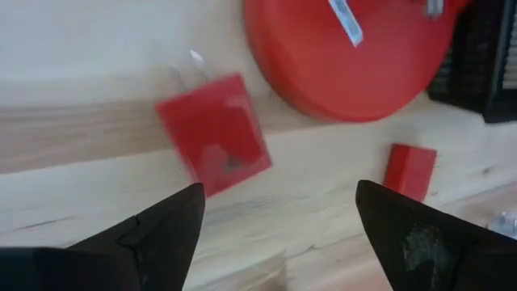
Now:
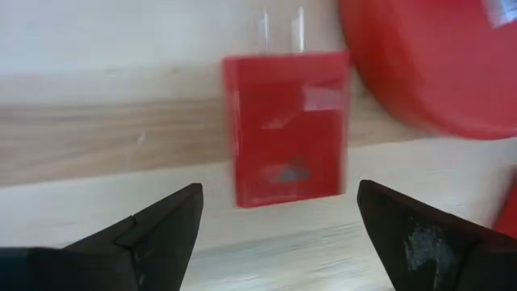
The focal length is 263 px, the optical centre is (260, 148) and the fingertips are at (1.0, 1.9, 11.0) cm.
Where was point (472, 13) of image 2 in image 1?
[337, 36]
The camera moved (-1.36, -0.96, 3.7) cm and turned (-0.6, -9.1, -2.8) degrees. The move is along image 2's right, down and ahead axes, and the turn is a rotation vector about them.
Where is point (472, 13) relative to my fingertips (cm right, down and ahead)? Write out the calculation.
Same point in image 1: (337, 36)
Lens distortion: small
Corrected for the turn = (337, 36) rotated by (0.6, 9.1, 2.8) degrees = (391, 31)
Shift in x = 391 - 472 = -81 px
Pixels from centre = 391 - 260 = 131 px
Depth = (focal length * move right - pixels from centre * move ahead) / shift = (263 * (-1.36) - 131 * 3.7) / (-81) = (-357.68 - 484.7) / (-81) = -842.38 / (-81) = 10.4 cm
Right of the camera = (x - centre x) * depth / focal length = (472 - 260) * 10.4 / 263 = 8.4 cm
Down from the camera = (y - centre y) * depth / focal length = (13 - 148) * 10.4 / 263 = -5.3 cm
Offset = (right, down, depth) - fingertips = (8.4, -5.3, 10.4) - (1.0, 1.9, 11.0) = (7.4, -7.2, -0.6) cm
Between the fingers? no
